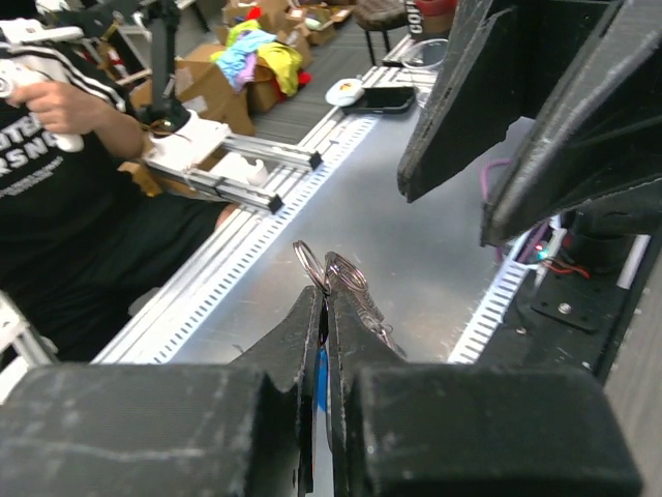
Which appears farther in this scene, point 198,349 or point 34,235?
point 34,235

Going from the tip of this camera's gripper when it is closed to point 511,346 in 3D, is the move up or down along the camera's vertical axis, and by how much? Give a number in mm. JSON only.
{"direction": "down", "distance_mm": 88}

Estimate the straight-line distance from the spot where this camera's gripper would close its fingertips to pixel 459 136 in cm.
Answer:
8.1

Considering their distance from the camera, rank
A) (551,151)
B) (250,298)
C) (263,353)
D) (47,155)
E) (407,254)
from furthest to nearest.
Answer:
(47,155), (250,298), (407,254), (551,151), (263,353)

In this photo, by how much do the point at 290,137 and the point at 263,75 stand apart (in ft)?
1.492

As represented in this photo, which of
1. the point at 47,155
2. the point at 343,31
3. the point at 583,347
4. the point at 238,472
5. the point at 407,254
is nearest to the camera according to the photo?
the point at 238,472

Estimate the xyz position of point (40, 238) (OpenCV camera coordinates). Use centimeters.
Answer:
(-52.2, -1.7, 71.8)

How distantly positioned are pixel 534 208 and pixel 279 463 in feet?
0.359

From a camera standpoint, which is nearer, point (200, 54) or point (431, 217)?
point (431, 217)

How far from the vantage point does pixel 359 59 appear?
8.399ft

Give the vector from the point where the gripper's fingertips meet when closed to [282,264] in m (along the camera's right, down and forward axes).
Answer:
(-0.073, 0.007, 0.471)

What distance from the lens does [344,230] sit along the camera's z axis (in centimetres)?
62.2

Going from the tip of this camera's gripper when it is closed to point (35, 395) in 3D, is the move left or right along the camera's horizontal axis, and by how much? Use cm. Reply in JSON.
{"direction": "left", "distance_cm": 2.1}

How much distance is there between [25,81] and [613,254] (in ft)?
2.767

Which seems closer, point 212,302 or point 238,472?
point 238,472

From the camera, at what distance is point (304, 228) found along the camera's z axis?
2.145 feet

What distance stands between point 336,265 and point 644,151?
0.116 metres

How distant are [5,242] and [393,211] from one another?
0.660 meters

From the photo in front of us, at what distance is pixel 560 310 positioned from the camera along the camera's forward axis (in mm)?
437

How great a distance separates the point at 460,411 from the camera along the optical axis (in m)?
0.032

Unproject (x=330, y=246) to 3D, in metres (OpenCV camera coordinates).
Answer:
(-0.003, -0.002, 0.610)

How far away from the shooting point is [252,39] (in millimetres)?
2411

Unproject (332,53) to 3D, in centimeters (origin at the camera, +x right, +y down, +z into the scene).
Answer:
(0.0, -132.1, 273.8)

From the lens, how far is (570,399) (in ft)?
0.107

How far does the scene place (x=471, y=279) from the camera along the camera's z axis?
0.503 m

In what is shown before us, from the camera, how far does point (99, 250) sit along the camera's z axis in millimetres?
799

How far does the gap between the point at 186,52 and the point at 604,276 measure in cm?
353.7
